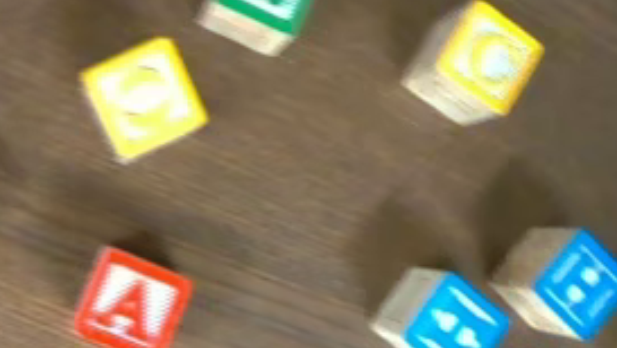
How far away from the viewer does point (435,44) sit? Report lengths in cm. Roughly 28.6 cm
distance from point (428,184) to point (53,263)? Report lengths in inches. Roughly 5.8 in
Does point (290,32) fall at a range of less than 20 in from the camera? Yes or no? Yes
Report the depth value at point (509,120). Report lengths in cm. Roughly 30.7 cm
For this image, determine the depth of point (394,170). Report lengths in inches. Roughly 11.5 in
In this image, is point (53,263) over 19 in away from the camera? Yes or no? No
